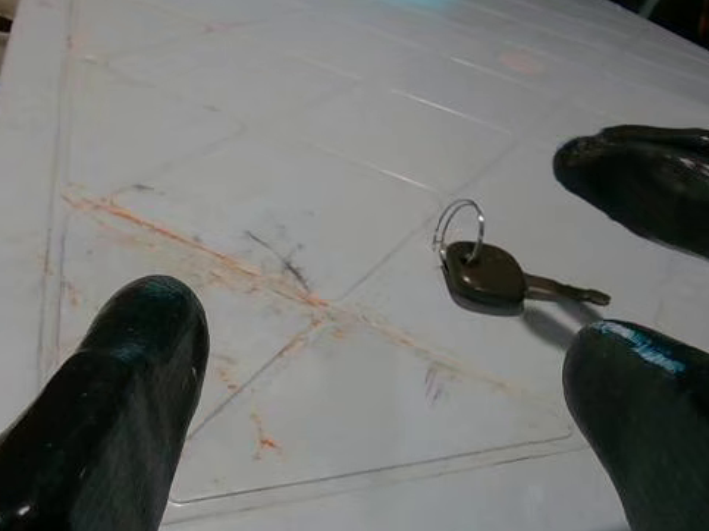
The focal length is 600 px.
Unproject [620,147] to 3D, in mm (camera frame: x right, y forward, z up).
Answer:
(80, 181, 35)

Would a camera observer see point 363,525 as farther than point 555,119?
No

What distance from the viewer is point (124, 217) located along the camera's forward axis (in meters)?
0.23

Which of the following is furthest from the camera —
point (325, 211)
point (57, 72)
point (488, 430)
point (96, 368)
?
point (57, 72)

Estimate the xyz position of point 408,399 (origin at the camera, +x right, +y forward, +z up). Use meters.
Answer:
(0.017, 0.192, -0.044)

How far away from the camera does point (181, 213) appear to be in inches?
9.62

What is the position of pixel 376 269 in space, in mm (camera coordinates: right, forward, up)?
(9, 243, -2)

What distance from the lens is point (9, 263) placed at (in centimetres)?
20.2

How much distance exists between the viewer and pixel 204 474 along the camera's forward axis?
0.16 metres

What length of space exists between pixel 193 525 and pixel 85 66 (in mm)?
280

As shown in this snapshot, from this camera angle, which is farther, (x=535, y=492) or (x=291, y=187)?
(x=291, y=187)

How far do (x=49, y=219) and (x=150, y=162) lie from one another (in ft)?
0.19

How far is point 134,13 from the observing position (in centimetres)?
41.7

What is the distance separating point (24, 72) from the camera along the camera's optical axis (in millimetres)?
314

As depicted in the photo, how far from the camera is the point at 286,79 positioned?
377 millimetres

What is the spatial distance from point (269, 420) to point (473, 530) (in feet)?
0.22

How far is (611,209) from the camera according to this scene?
18.8 cm

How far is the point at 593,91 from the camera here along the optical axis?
0.49m

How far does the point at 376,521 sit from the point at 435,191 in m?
0.18

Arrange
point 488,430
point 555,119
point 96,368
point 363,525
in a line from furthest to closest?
point 555,119 > point 488,430 > point 363,525 > point 96,368

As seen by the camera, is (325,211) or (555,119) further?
(555,119)

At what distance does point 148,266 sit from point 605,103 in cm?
39.6

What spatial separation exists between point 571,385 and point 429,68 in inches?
15.15
